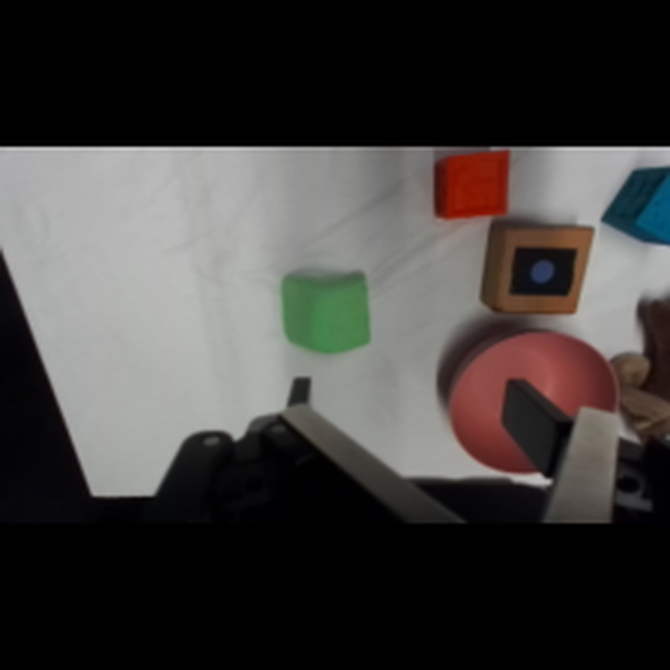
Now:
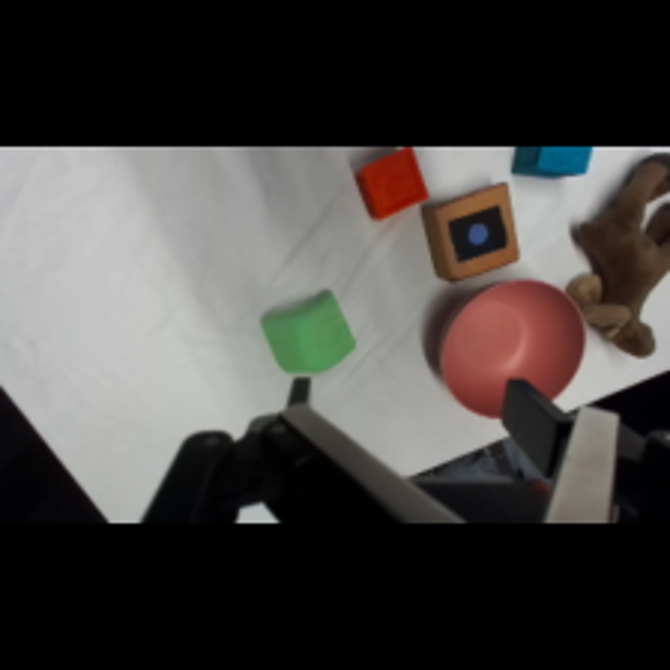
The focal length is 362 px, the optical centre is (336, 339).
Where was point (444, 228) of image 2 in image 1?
[508, 253]
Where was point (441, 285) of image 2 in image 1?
[481, 311]
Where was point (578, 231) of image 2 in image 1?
[647, 307]
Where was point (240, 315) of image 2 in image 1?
[264, 267]
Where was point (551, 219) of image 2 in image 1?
[624, 284]
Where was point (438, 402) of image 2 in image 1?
[431, 428]
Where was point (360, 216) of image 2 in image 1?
[424, 209]
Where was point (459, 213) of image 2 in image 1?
[530, 243]
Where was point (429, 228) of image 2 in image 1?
[492, 247]
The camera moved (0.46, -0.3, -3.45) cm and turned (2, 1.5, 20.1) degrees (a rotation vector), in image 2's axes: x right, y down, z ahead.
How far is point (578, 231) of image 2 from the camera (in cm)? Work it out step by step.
In image 1: (647, 307)
Lens distortion: small
Without the rotation = (647, 307) rotated by (-2, -1.5, -20.1) degrees = (602, 220)
Disparity in x = 602 - 578 = 24 px
Pixels from centre = 602 - 336 = 266 px
Depth = (focal length × move right - pixels from centre × move ahead) / disparity = (362 × 0.46 - 266 × (-3.45)) / 24 = (166.52 - (-917.7)) / 24 = 1084.22 / 24 = 45.2 cm
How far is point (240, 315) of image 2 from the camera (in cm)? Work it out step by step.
In image 1: (264, 267)
Lens distortion: small
Without the rotation = (264, 267) rotated by (-2, -1.5, -20.1) degrees = (236, 310)
Disparity in y = 310 - 315 = -5 px, too small to triangulate
Estimated depth ≈ 45.2 cm
